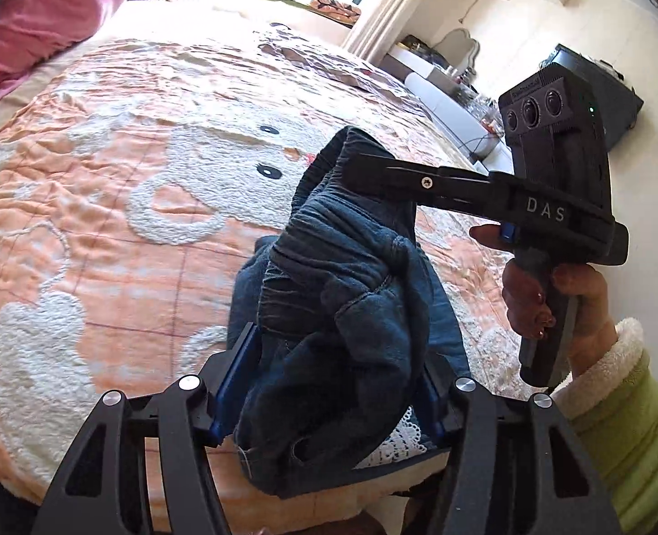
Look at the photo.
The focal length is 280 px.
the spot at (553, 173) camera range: 4.5 inches
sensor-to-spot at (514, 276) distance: 5.6 inches
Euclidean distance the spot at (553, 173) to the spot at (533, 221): 2.7 inches
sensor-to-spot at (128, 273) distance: 6.5 inches
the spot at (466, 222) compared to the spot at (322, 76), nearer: the spot at (466, 222)
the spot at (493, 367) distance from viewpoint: 10.9 inches
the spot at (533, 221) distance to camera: 3.4 inches
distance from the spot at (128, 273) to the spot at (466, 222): 20.6 inches
